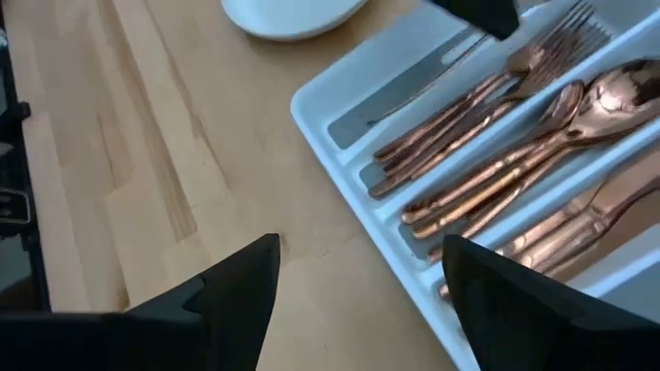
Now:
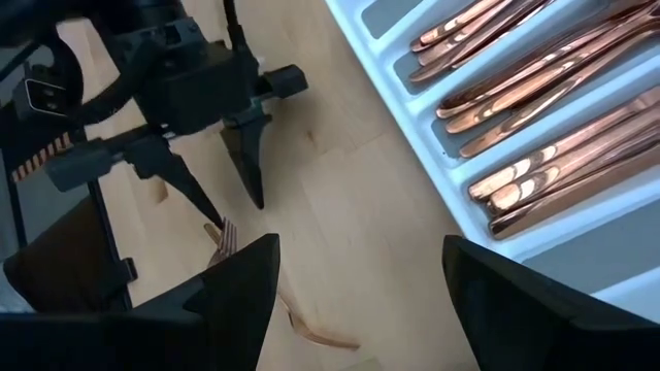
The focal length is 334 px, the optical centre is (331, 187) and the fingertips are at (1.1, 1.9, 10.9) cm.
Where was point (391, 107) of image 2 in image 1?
[357, 212]
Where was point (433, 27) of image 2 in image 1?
[393, 142]
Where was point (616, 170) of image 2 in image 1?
[566, 267]
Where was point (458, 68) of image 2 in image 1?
[418, 178]
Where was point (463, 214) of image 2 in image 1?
[434, 317]
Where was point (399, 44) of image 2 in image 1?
[364, 155]
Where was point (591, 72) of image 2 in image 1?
[525, 185]
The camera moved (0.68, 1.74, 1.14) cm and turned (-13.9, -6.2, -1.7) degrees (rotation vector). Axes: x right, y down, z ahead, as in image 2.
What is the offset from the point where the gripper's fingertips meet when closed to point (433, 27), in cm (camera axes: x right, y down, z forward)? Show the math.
Same point in image 1: (393, 142)
Lens distortion: small
With the camera's turn undone = (393, 142) rotated by (13.9, 6.2, 1.7) degrees = (440, 55)
Parallax in y = 55 - 27 = 28 px
Pixels from centre = 55 - 187 = -132 px
Depth = (focal length × move down - pixels from centre × move ahead) / parallax = (334 × 1.74 - (-132) × 1.14) / 28 = (581.16 - (-150.48)) / 28 = 731.64 / 28 = 26.1 cm
Right of the camera ≈ 8.1 cm
Down from the camera ≈ -12.7 cm
Offset = (right, down, depth) - fingertips = (8.1, -12.7, 26.1) - (1.1, 1.9, 10.9) = (7.0, -14.6, 15.2) cm
Between the fingers? no
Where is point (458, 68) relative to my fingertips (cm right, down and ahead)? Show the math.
Same point in image 1: (418, 178)
Lens distortion: small
With the camera's turn undone = (418, 178) rotated by (13.9, 6.2, 1.7) degrees = (464, 96)
Parallax in y = 96 - 68 = 28 px
Pixels from centre = 96 - 187 = -91 px
Depth = (focal length × move down - pixels from centre × move ahead) / parallax = (334 × 1.74 - (-91) × 1.14) / 28 = (581.16 - (-103.74)) / 28 = 684.9 / 28 = 24.5 cm
Right of the camera = (x - centre x) × depth / focal length = (458 - 331) × 24.5 / 334 = 9.3 cm
Down from the camera = (y - centre y) × depth / focal length = (68 - 187) × 24.5 / 334 = -8.7 cm
Offset = (right, down, depth) - fingertips = (9.3, -8.7, 24.5) - (1.1, 1.9, 10.9) = (8.2, -10.6, 13.6) cm
Between the fingers? no
